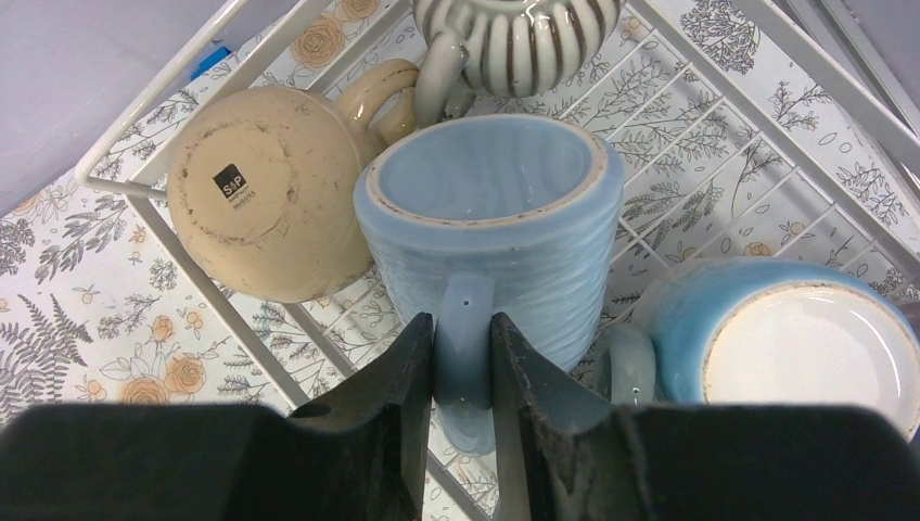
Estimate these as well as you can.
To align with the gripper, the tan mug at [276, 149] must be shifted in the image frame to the right.
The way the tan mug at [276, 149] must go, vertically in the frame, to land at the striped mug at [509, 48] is up.
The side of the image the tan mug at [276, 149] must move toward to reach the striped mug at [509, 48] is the right.
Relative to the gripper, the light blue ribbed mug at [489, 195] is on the right.
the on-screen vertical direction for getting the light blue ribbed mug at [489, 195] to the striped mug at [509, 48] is up
